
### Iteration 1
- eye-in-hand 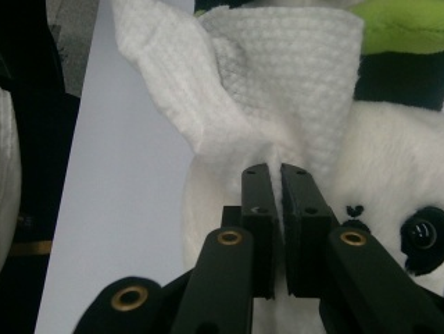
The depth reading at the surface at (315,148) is 100 millimetres.
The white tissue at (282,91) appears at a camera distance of 100 millimetres.
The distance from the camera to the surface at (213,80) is 103 millimetres.
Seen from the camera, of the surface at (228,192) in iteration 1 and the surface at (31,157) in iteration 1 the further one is the surface at (31,157) in iteration 1.

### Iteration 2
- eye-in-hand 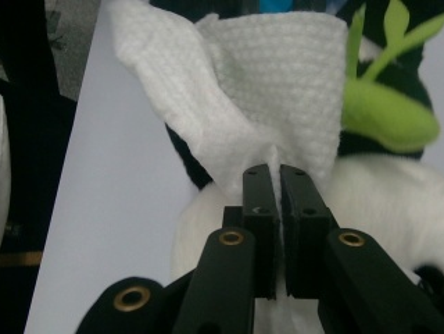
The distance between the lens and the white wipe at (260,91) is 100 millimetres.
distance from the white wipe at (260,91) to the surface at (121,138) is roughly 160 millimetres
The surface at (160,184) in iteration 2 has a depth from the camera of 215 millimetres.
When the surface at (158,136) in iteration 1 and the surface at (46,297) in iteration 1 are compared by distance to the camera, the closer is the surface at (46,297) in iteration 1.
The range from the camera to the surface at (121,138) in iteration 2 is 233 millimetres.
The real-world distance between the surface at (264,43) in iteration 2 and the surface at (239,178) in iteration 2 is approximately 48 millimetres.
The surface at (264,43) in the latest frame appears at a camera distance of 94 millimetres.
